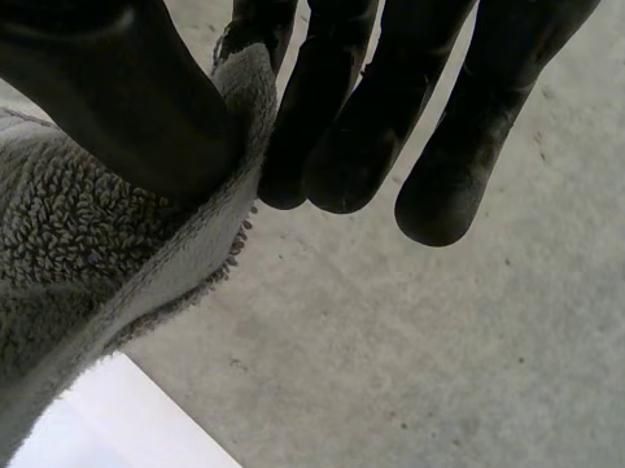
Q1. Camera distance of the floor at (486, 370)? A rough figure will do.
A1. Roughly 70 centimetres from the viewpoint.

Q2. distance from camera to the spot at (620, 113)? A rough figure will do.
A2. Its depth is about 67 centimetres.

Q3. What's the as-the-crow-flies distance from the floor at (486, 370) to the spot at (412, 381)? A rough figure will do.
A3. Somewhere around 10 centimetres.

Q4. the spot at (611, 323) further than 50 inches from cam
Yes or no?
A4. no

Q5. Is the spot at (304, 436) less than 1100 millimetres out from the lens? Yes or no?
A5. yes

